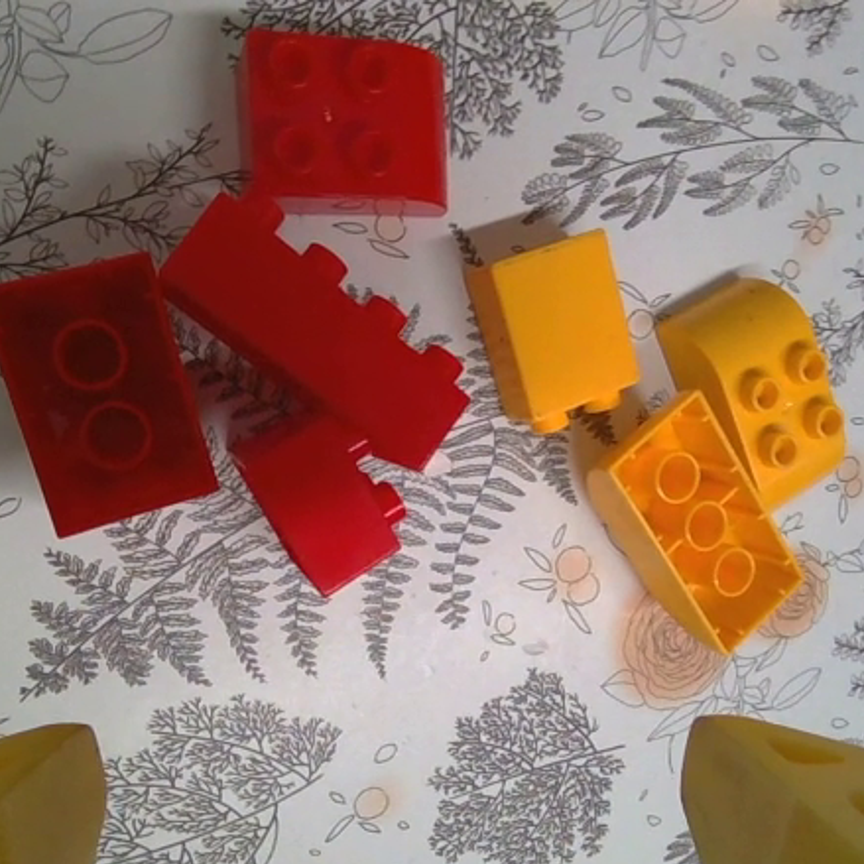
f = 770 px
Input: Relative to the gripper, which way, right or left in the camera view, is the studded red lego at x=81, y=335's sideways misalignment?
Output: left
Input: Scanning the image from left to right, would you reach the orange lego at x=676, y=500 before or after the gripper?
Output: after
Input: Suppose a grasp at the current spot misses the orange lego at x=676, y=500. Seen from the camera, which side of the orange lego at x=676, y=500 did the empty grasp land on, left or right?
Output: left
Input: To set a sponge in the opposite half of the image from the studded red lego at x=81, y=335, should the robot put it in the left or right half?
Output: right
